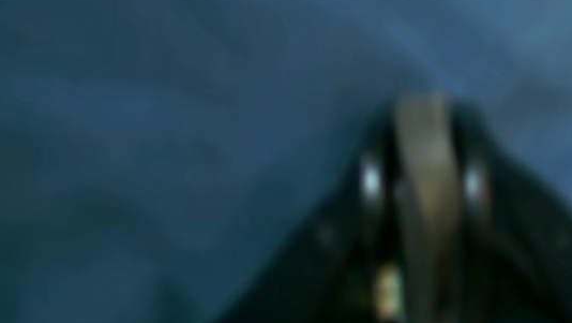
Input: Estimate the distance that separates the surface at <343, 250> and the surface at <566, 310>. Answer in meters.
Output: Approximately 0.031 m.
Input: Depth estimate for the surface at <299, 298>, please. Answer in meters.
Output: Close to 0.072 m.
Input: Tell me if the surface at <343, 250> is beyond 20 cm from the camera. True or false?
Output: False
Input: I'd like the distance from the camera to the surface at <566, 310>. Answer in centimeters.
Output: That's 6.1 cm.
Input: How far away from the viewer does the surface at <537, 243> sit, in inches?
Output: I'd estimate 2.8 in.
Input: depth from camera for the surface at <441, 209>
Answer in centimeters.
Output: Roughly 9.0 cm from the viewpoint.
